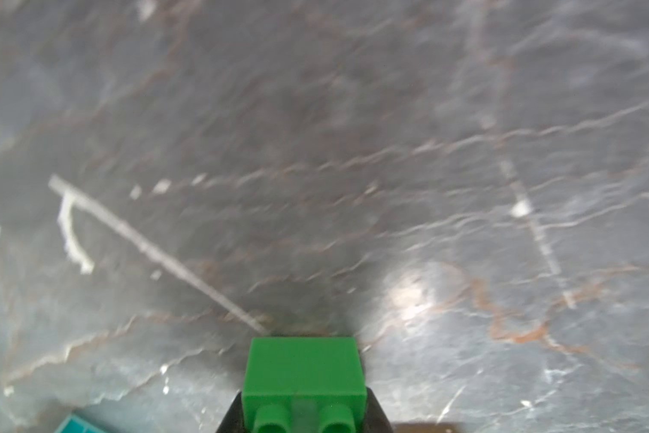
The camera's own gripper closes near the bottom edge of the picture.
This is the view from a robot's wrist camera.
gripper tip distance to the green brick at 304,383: 3 cm
